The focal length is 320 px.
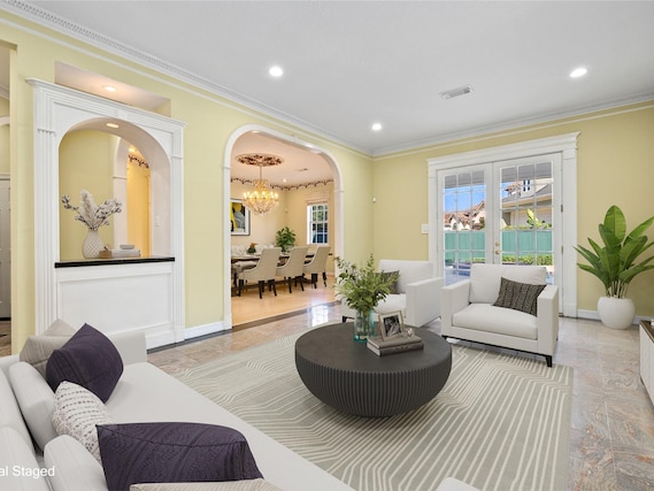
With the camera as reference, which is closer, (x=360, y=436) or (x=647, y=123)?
(x=360, y=436)

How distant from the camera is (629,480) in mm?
1605

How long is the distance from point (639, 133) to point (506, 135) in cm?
155

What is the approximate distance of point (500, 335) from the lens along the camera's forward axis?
3125 millimetres

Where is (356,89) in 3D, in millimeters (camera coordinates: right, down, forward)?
(364, -1929, 4017)

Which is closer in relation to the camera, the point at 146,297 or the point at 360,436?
the point at 360,436

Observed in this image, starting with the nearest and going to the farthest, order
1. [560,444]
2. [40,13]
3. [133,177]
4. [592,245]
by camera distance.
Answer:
[560,444] < [40,13] < [592,245] < [133,177]

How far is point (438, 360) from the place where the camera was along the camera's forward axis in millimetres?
2021

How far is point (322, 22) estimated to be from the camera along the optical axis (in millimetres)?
2769

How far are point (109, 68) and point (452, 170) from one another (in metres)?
5.10

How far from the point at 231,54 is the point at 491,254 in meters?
4.68

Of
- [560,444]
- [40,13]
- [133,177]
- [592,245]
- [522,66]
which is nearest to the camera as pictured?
[560,444]

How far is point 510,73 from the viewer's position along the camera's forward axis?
3.65 meters

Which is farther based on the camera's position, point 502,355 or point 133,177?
point 133,177

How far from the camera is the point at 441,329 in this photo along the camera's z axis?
11.6 ft

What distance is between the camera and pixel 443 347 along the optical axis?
7.38 ft

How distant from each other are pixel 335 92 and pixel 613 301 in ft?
14.1

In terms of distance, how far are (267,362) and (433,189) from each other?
4418mm

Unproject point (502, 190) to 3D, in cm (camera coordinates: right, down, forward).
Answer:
(282, -89, 530)

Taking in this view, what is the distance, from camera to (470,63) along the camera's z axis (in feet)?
11.3

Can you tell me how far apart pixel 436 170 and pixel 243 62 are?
3.88 metres

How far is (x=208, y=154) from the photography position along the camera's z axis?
3.89 meters

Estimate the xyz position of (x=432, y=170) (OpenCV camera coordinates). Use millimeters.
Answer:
(1923, -1365, 5978)
